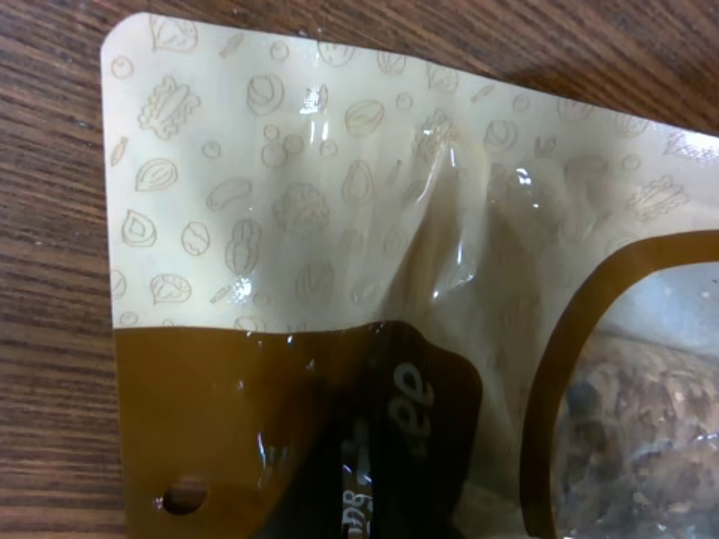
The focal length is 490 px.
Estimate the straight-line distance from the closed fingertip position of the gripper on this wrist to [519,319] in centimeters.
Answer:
4.2

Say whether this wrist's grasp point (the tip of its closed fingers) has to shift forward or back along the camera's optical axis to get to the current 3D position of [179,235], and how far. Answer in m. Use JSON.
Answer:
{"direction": "back", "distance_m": 0.023}

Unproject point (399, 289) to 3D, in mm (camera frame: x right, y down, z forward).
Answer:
(7, 4, 89)

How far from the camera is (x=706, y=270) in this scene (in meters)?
0.119

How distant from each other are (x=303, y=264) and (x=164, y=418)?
0.117 feet

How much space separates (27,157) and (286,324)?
0.145ft

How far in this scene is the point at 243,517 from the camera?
9.4 cm

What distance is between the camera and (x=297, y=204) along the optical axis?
0.077 metres

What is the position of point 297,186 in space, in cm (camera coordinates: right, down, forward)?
(-1.0, -1.3, 7.6)

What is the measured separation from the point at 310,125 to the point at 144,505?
74mm

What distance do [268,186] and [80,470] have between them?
5.8 cm

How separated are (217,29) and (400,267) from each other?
0.155 ft

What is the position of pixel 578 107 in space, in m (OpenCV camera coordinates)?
(0.040, -0.030, 0.088)

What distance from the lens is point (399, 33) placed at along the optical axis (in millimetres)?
72

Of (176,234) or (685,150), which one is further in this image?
(685,150)

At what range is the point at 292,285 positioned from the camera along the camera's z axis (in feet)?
0.268

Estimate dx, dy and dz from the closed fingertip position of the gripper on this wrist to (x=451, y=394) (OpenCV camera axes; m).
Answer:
(0.020, -0.008, 0.006)

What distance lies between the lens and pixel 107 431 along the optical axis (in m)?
0.081

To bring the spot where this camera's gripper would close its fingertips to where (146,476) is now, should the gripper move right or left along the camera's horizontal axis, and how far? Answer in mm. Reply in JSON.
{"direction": "left", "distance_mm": 37}

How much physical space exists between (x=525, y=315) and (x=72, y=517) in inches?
3.71

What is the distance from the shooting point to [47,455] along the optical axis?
0.079 metres

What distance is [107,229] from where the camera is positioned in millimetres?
69

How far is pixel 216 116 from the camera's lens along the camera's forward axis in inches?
2.68

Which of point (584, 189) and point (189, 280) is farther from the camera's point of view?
point (584, 189)

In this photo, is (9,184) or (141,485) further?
(141,485)
